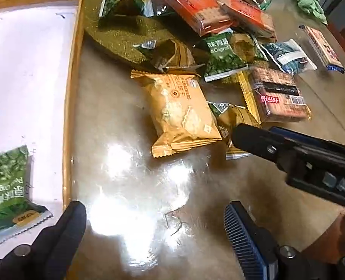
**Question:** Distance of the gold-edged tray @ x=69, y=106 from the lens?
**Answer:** 147 millimeters

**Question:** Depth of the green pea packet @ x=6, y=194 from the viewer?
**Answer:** 121 millimeters

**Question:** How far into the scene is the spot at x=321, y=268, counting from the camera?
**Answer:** 68 millimeters

